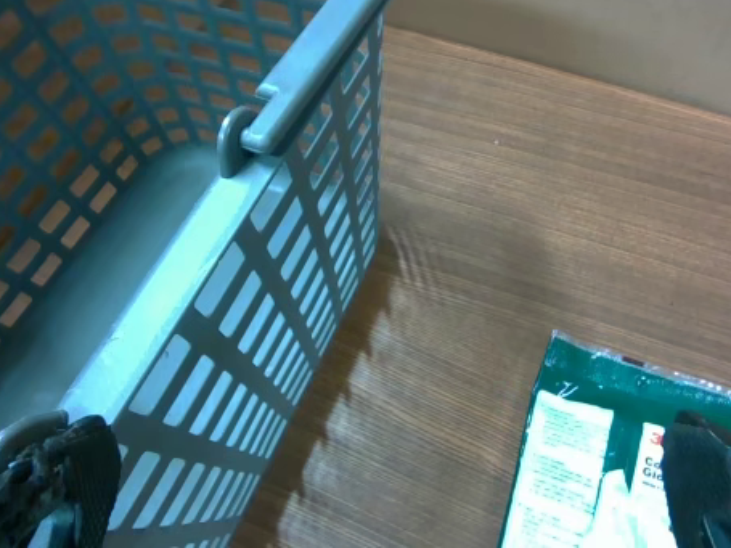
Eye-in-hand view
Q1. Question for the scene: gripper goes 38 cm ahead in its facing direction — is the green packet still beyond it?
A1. No.

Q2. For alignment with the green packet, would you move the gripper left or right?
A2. From what I can see, right.

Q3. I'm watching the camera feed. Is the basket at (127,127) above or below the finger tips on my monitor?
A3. The basket at (127,127) appears above the finger tips in the camera image.

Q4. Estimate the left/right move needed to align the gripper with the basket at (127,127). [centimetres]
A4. Estimate: 21.7 cm to the left.

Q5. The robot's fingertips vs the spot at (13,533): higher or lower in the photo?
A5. In the photo, the robot's fingertips appear higher than the spot at (13,533).

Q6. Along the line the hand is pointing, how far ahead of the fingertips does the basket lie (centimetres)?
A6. About 35.8 cm along the axis.

